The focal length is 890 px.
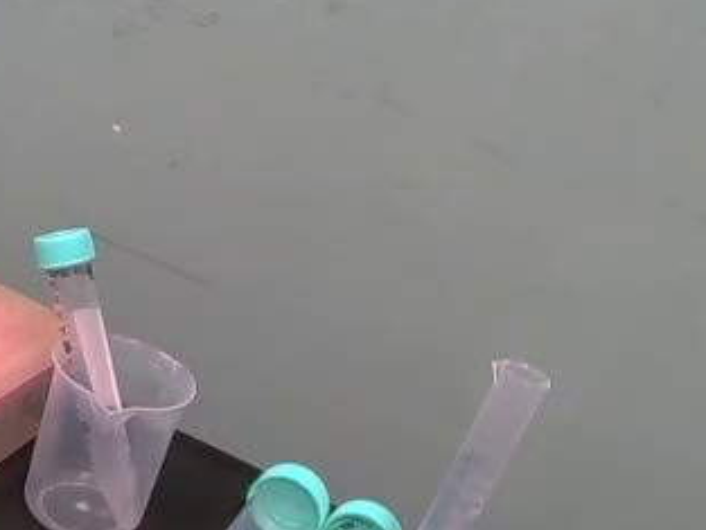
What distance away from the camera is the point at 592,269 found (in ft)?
2.029

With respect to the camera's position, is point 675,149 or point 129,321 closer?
point 675,149

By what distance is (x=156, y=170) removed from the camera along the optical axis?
666 mm

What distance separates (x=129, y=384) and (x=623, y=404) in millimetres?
410

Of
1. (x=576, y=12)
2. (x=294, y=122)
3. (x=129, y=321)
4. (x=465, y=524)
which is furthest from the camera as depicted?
(x=129, y=321)

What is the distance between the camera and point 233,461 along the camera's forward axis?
0.408 metres

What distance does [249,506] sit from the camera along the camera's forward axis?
35.1cm

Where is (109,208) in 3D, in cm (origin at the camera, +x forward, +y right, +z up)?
(68.2, -19.0, 4.4)

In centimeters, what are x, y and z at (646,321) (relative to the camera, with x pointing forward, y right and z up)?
(61.9, 19.2, -3.9)

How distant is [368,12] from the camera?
612 millimetres

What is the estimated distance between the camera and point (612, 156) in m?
0.601

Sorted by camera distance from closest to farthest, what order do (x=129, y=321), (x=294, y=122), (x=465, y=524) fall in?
1. (x=465, y=524)
2. (x=294, y=122)
3. (x=129, y=321)

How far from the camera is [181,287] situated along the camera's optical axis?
0.684 m

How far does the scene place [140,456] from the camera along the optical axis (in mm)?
311

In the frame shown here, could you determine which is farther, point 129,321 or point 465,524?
point 129,321

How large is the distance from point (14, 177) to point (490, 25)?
375 mm

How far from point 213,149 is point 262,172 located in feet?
0.134

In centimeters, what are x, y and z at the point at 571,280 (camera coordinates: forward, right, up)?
(62.2, 14.4, -1.2)

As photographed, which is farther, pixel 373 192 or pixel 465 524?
pixel 373 192

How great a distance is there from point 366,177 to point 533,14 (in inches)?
5.72

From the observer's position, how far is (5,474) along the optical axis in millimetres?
335

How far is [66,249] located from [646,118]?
1.351ft

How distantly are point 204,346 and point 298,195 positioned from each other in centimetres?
14.3
